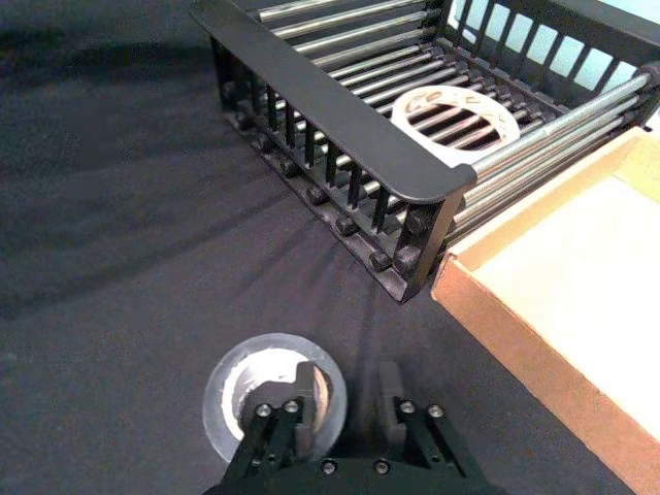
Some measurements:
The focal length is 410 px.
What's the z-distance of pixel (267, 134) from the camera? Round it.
29 cm
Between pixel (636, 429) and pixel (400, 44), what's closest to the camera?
pixel (636, 429)
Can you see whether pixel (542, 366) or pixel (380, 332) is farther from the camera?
pixel (380, 332)
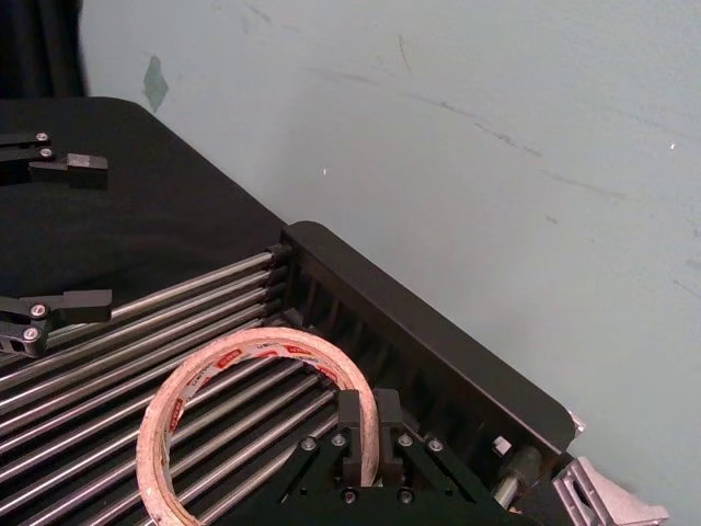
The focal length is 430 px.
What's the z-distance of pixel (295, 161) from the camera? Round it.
45 cm
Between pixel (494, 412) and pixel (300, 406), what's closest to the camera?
pixel (494, 412)
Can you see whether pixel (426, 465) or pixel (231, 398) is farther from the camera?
pixel (231, 398)
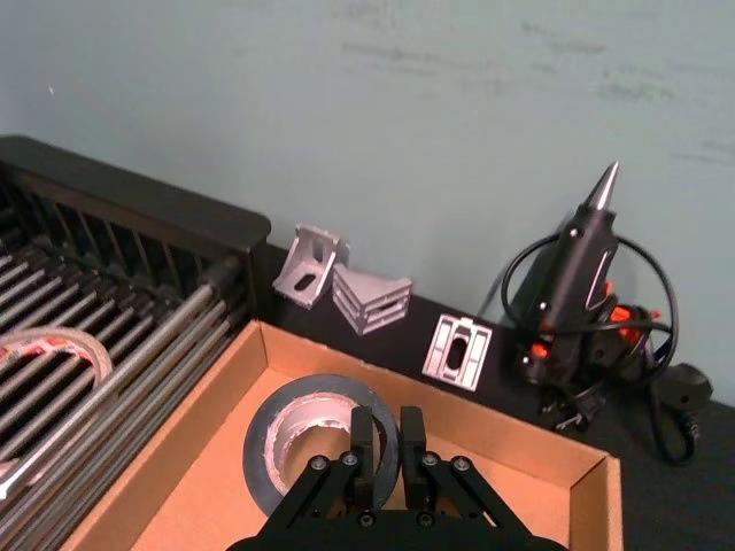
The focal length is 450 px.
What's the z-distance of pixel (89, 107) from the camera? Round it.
39 cm
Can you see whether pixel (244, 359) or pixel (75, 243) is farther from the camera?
pixel (75, 243)
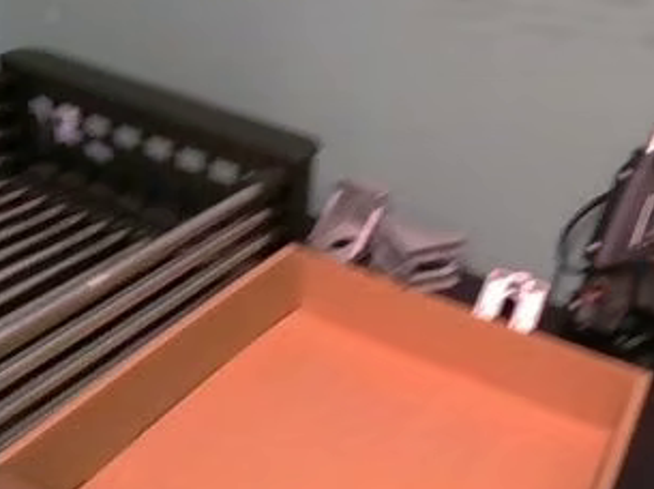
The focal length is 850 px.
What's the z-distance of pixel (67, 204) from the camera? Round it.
54 cm
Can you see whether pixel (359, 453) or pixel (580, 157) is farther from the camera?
pixel (580, 157)
